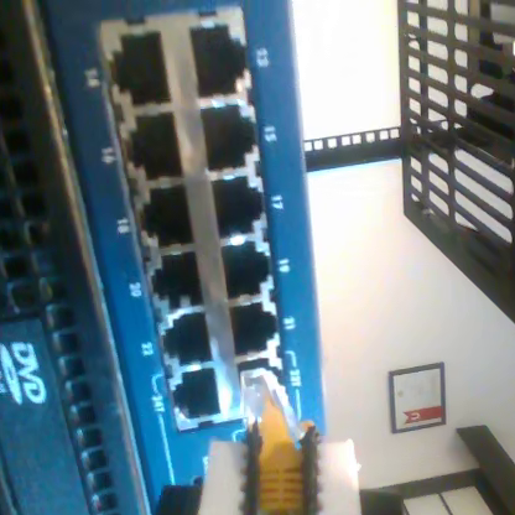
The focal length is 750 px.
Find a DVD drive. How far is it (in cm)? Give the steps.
Location: (9, 410)
Endpoints: (4, 470), (73, 450)
Size in the image = √((73 − 4)² + (470 − 450)²) = 72 px
Actual size ≈ 1.4 cm
Distance from the camera = focal length × actual size / size in the image = 750 × 1.4 / 72 = 14.6 cm
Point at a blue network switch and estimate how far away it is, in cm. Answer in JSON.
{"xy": [282, 186], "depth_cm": 15.2}
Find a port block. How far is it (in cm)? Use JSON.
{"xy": [187, 291], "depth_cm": 15.8}
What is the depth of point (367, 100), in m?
2.98
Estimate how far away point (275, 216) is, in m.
0.15
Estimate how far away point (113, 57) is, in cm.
13.5
